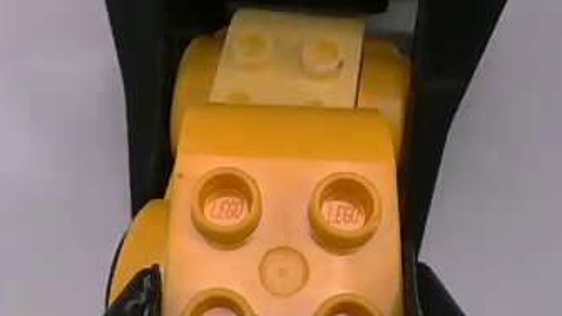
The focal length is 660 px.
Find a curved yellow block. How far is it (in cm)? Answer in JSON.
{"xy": [283, 241], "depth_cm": 9.0}
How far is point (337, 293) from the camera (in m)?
0.087
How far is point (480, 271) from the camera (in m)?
0.162
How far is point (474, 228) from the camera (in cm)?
16.9
